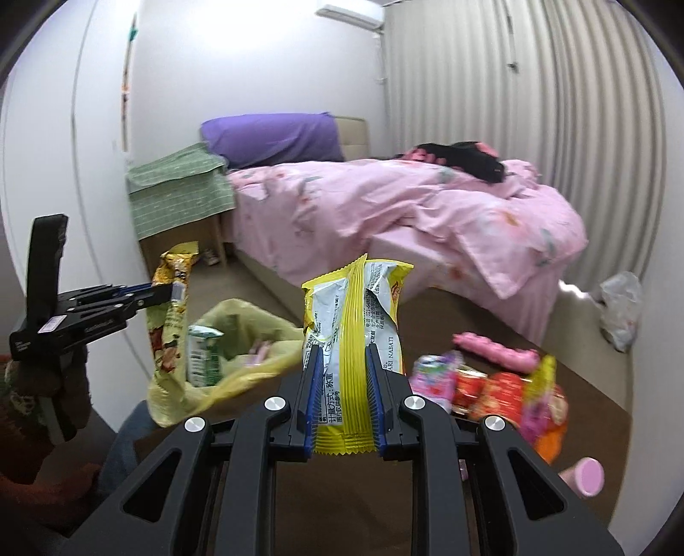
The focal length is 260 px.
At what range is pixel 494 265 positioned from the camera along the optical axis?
38.5 cm

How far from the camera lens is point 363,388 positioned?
106mm

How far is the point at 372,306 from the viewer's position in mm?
131

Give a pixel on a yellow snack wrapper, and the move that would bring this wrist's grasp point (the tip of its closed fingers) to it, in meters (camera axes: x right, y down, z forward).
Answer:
(355, 312), offset (0.005, -0.025, -0.003)

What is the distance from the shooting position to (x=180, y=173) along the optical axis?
49.97 inches

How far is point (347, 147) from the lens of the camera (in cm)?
220.5

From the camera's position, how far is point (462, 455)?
0.06 metres

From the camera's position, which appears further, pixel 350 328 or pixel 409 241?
pixel 409 241

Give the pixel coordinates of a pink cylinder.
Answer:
(584, 474)

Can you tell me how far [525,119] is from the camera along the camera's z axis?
1365mm

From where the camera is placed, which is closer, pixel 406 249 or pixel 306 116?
pixel 406 249

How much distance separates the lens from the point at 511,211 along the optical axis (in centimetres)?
41.1

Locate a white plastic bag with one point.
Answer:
[619,308]

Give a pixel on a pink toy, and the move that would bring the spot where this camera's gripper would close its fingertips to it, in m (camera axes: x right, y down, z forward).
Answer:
[496,348], offset (0.233, 0.055, 0.217)

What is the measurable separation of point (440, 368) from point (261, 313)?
310 millimetres

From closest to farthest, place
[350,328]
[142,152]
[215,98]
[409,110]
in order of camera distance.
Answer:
1. [350,328]
2. [142,152]
3. [215,98]
4. [409,110]

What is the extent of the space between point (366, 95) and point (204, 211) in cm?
203.5

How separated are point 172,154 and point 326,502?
6.988 ft

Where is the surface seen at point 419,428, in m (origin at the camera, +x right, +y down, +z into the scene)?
(0.023, 0.041, 0.068)

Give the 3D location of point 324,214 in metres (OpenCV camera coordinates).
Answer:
(-0.043, -0.183, 0.640)

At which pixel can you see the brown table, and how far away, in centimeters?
(428, 308), 45.8 centimeters

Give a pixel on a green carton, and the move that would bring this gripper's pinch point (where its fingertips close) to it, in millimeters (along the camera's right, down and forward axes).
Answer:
(201, 354), offset (-229, 70, 247)

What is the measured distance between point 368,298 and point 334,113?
102.39 inches
